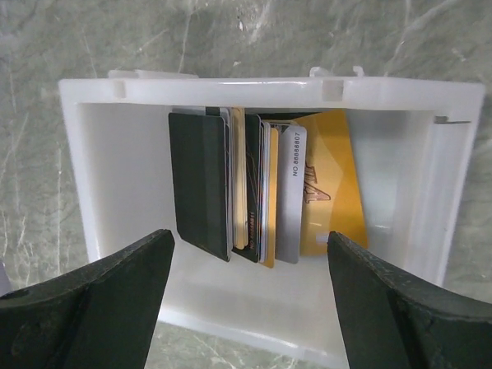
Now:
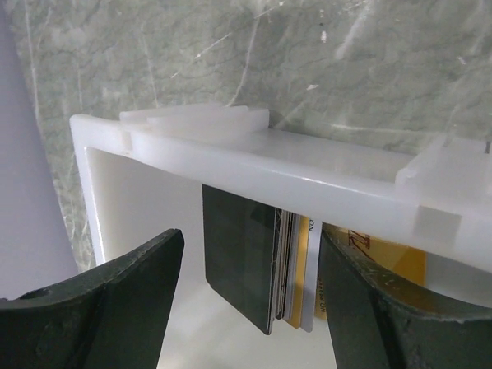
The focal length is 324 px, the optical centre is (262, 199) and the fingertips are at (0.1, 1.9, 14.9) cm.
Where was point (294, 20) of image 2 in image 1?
[217, 15]
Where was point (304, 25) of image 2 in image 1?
[226, 18]
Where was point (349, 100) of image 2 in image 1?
[264, 70]
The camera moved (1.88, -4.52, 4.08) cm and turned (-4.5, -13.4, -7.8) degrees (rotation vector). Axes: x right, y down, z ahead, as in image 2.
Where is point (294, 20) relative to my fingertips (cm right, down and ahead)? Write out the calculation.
Same point in image 1: (217, 15)
Lens distortion: small
Corrected for the turn = (217, 15) rotated by (4.5, 13.4, 7.8) degrees = (321, -21)
Shift in y = -21 - 20 = -41 px
Pixels from centre = -21 - 199 = -220 px
Depth = (focal length * move down - pixels from centre * move ahead) / shift = (324 * (-4.52) - (-220) * 4.08) / (-41) = (-1464.48 - (-897.6)) / (-41) = -566.88 / (-41) = 13.8 cm
Right of the camera = (x - centre x) * depth / focal length = (294 - 262) * 13.8 / 324 = 1.4 cm
Down from the camera = (y - centre y) * depth / focal length = (20 - 199) * 13.8 / 324 = -7.6 cm
From the fingertips = (right, down, depth) - fingertips = (1.4, -7.6, 13.8) - (0.1, 1.9, 14.9) = (1.3, -9.5, -1.1) cm
Between the fingers? no
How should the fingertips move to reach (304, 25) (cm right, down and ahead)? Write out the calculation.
Same point in image 1: (226, 18)
Lens distortion: small
Corrected for the turn = (226, 18) rotated by (4.5, 13.4, 7.8) degrees = (330, -17)
Shift in y = -17 - 25 = -42 px
Pixels from centre = -17 - 199 = -216 px
Depth = (focal length * move down - pixels from centre * move ahead) / shift = (324 * (-4.52) - (-216) * 4.08) / (-42) = (-1464.48 - (-881.28)) / (-42) = -583.2 / (-42) = 13.9 cm
Right of the camera = (x - centre x) * depth / focal length = (304 - 262) * 13.9 / 324 = 1.8 cm
Down from the camera = (y - centre y) * depth / focal length = (25 - 199) * 13.9 / 324 = -7.5 cm
From the fingertips = (right, down, depth) - fingertips = (1.8, -7.5, 13.9) - (0.1, 1.9, 14.9) = (1.7, -9.4, -1.0) cm
Between the fingers? no
